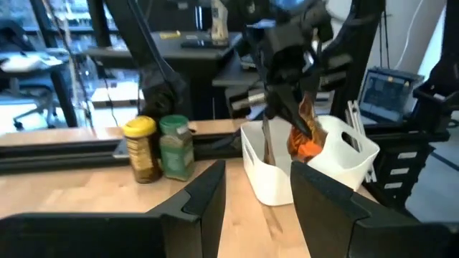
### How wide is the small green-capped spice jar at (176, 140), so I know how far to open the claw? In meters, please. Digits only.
0.051

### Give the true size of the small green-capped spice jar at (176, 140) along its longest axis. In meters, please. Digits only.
0.112

